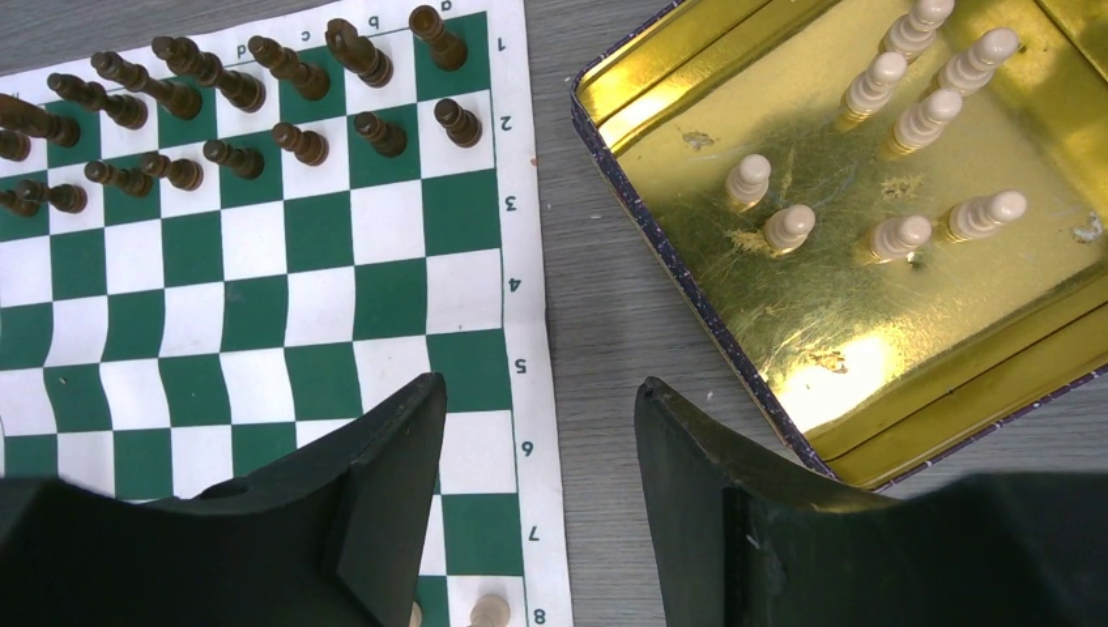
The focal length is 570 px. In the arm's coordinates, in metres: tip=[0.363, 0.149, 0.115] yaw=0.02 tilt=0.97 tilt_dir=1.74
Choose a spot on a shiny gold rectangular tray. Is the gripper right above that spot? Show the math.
Shiny gold rectangular tray: pixel (784, 333)
Going straight down, the gripper lands at: (590, 379)
Offset right in the image ≈ 0.079 m
Offset up in the image ≈ 0.018 m
Image right, in the arm's axes = (cos(yaw), sin(yaw)) = (cos(0.02), sin(0.02)) = (1.000, 0.020)
Image up, in the arm's axes = (-sin(yaw), cos(yaw)) = (-0.020, 1.000)
Move = offset right × image right + offset up × image up = 0.079 × (1.000, 0.020) + 0.018 × (-0.020, 1.000) = (0.079, 0.020) m
New position = tip + move = (0.363, 0.149) + (0.079, 0.020) = (0.442, 0.169) m
Length of the move = √(0.079² + 0.020²) = 0.081 m
Lined up (within 0.02 m)? 0.081 ≥ 0.02, so no
